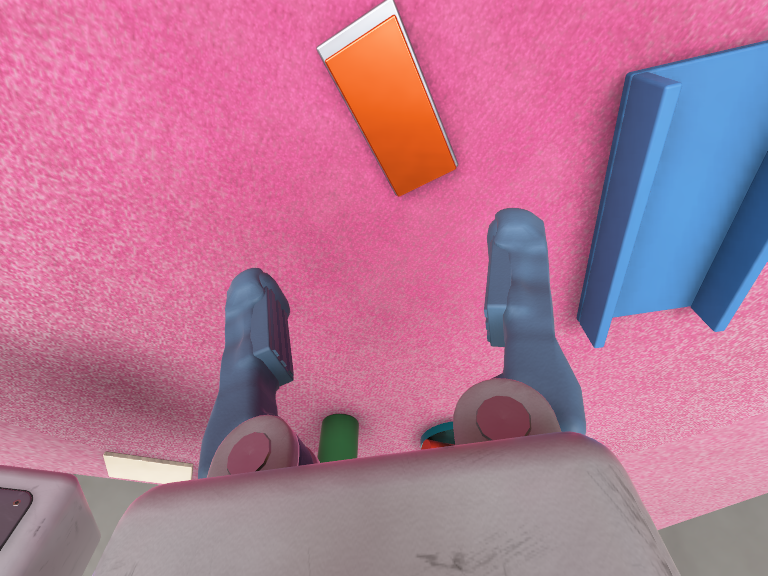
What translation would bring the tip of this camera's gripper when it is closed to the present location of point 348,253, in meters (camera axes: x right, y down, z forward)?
(-0.032, -0.024, 0.204)

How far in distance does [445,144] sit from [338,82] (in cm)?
8.4

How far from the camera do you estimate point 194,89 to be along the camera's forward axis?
0.779 ft

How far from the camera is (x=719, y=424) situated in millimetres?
544

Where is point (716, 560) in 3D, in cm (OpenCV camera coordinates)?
(141.1, 115.6, 147.9)

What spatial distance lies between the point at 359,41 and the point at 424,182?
0.331 feet

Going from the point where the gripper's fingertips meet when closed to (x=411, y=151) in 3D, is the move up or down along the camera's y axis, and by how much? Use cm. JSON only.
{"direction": "up", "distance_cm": 9.1}

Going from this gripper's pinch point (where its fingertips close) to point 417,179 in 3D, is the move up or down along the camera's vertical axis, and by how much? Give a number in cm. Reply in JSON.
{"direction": "up", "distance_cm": 7.5}

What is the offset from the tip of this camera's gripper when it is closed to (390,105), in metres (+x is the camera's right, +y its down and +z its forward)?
(0.006, -0.114, 0.112)

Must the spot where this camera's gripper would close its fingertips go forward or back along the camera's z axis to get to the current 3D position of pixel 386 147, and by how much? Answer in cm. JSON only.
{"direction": "forward", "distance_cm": 13.0}

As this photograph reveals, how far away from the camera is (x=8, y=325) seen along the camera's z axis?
38.6cm

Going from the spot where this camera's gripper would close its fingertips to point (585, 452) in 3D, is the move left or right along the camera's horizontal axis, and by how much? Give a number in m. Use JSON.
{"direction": "right", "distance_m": 0.026}

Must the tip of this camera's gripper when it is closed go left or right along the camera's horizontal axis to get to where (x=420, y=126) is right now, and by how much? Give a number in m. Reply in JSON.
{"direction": "right", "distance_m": 0.027}

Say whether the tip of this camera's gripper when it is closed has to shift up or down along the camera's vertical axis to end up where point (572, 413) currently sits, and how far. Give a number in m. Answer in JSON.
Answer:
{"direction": "down", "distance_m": 0.031}

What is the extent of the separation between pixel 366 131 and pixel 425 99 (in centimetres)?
4.5

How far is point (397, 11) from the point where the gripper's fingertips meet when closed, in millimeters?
179

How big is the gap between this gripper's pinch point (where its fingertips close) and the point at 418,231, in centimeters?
19.6

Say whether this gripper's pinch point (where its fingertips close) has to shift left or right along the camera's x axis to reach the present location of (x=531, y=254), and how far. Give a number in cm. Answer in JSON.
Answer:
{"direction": "right", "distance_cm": 4.1}

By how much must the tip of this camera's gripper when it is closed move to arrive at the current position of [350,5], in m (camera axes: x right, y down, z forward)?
(-0.019, -0.161, 0.086)

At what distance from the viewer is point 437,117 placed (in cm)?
24.6
